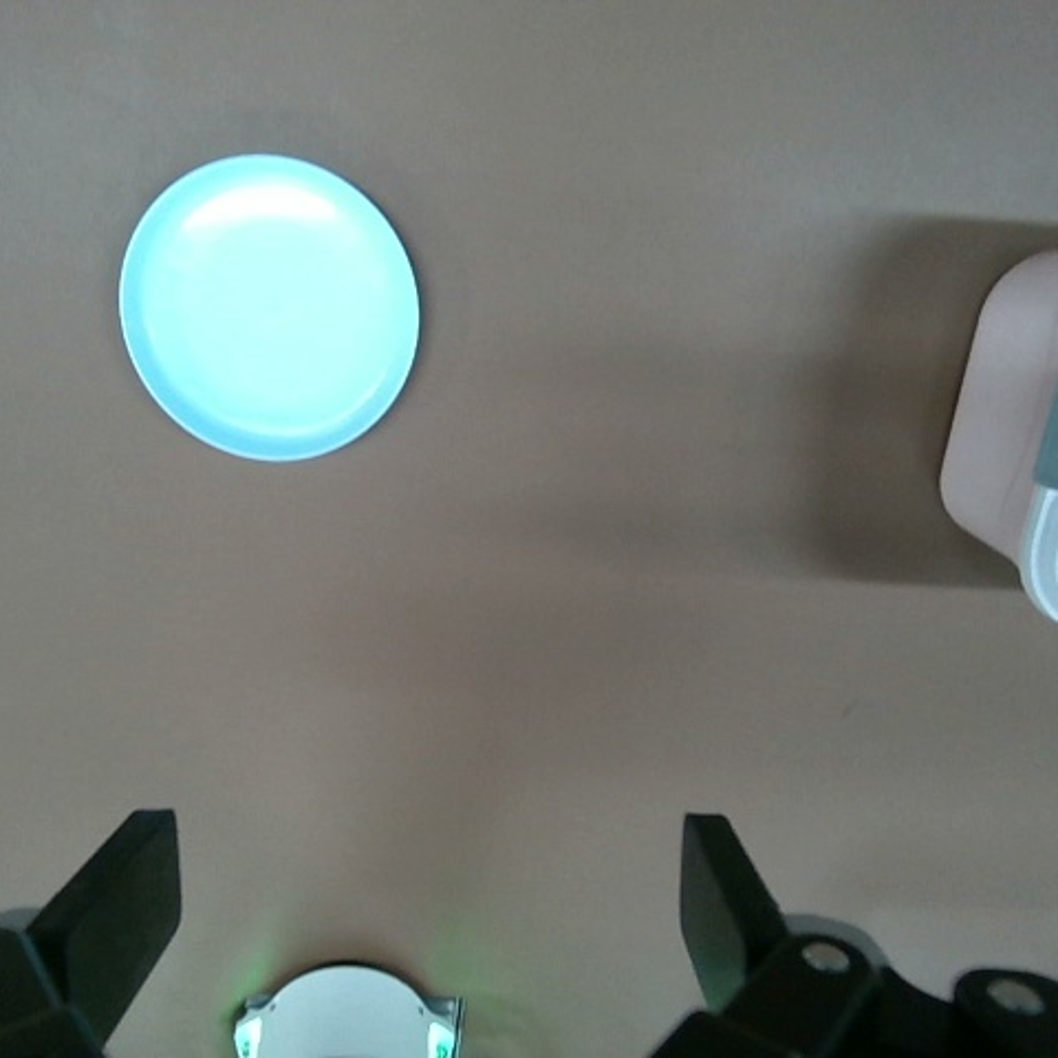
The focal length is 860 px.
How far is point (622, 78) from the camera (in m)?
0.520
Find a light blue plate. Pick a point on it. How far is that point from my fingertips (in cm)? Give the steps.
Where the fingertips would meet: at (429, 861), depth ≈ 16.4 cm
Light blue plate: at (267, 287), depth ≈ 54.0 cm
Ahead = object depth - fingertip depth = 54.0 - 16.4 = 37.6 cm
Right of the fingertips ≈ -12.6 cm
Down from the fingertips ≈ -22.1 cm
Straight-line distance = √(ahead² + right² + down²) = √(37.6² + (-12.6)² + (-22.1)²) = 45.4 cm
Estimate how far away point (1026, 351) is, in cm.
51.2
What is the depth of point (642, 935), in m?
0.737
